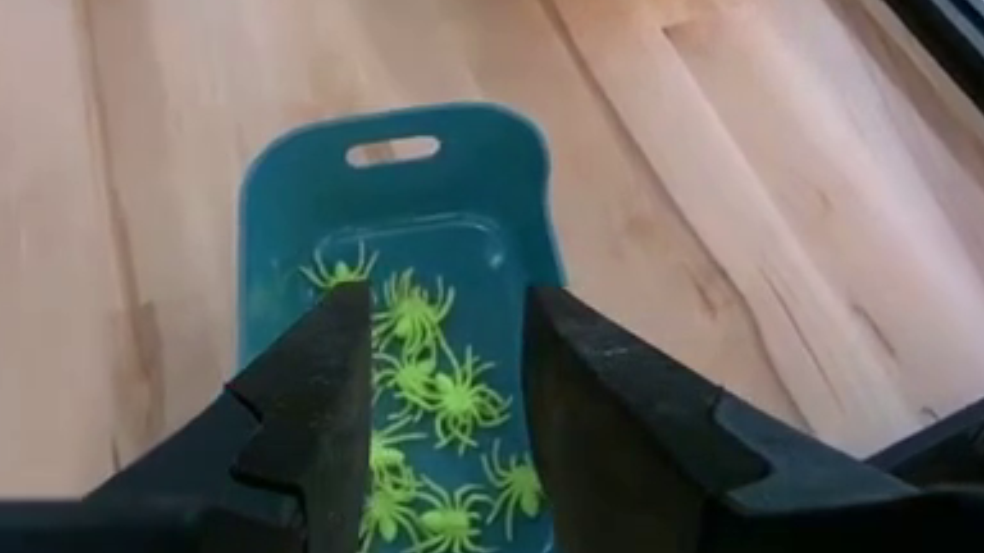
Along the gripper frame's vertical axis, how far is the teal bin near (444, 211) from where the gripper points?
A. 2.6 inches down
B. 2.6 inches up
A
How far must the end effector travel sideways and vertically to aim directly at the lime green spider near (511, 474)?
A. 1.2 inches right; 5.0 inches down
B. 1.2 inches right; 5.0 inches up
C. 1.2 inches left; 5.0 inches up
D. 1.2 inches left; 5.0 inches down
A
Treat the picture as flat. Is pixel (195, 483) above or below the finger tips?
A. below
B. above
A
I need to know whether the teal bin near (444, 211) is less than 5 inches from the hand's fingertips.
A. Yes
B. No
B
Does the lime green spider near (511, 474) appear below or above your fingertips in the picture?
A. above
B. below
B
